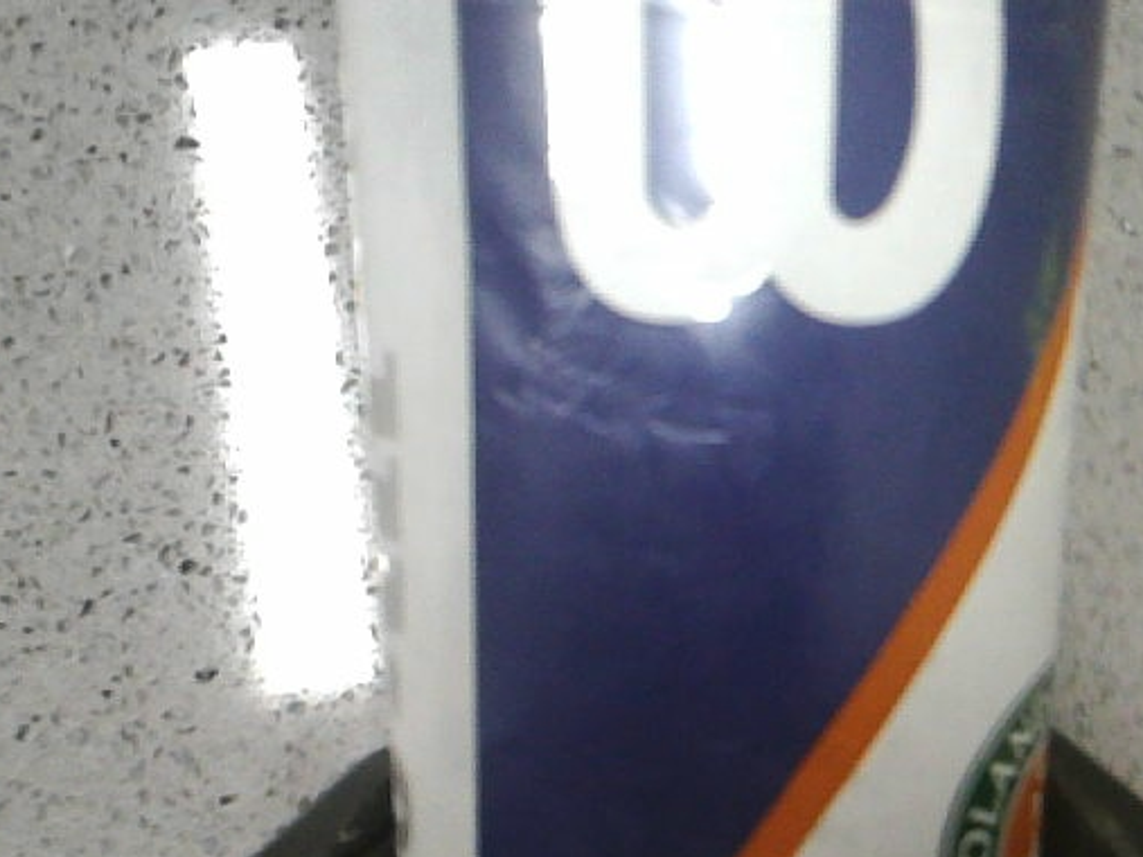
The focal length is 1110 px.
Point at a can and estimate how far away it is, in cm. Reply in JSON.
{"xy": [720, 271], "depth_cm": 7.3}
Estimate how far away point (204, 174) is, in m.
0.180
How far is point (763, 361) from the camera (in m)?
0.075
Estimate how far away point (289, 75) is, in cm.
18.2
